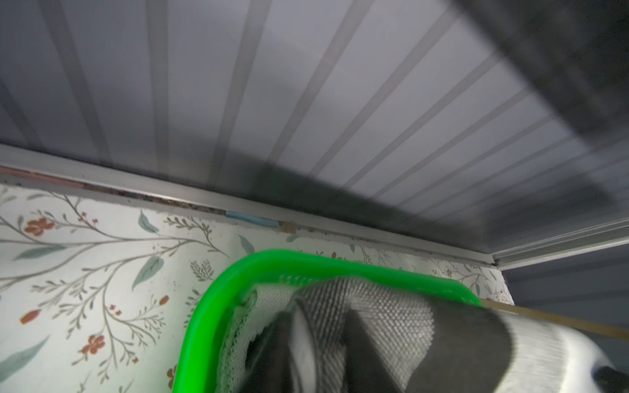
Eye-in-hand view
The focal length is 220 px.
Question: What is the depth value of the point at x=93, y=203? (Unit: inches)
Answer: 8.7 in.

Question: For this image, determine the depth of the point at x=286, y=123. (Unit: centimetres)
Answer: 21.5 cm.

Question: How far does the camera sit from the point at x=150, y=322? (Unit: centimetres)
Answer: 20.4 cm.

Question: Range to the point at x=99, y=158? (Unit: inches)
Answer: 9.7 in.

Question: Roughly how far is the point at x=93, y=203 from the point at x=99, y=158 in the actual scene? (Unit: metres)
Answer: 0.055 m.

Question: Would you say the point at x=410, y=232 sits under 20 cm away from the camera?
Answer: No.

